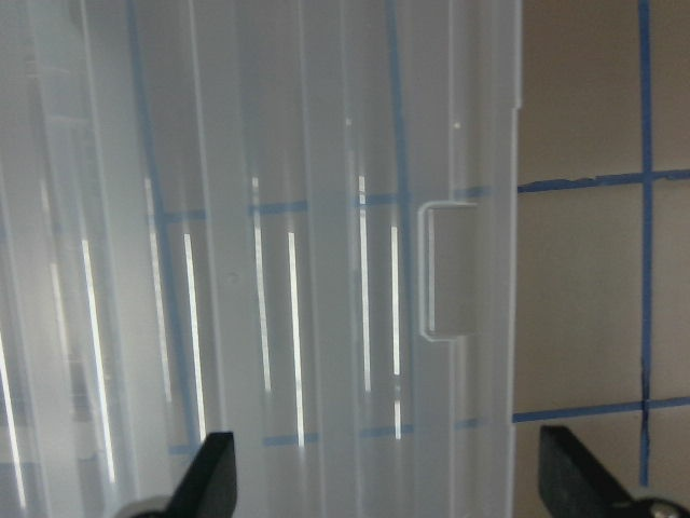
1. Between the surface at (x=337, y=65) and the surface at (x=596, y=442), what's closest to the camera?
the surface at (x=337, y=65)
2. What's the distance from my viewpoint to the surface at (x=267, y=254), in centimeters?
48.6 cm
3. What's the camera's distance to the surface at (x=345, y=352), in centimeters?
50.5 cm
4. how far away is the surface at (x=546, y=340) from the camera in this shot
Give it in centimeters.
51.1 cm
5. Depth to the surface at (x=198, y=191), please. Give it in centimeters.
47.4 cm
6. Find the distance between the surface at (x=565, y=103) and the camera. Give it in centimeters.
47.3 cm
